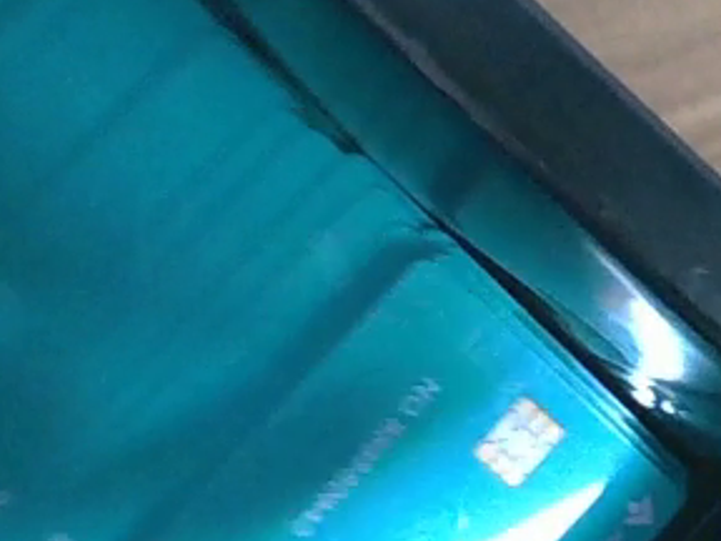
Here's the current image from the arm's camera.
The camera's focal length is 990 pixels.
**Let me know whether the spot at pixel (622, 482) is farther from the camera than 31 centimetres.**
No.

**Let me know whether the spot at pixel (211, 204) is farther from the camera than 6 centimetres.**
Yes.

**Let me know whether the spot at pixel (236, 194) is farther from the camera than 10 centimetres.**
Yes.

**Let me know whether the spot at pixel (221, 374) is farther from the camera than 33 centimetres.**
No.

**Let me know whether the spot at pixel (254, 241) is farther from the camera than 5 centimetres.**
Yes.

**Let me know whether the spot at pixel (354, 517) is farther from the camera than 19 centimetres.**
No.

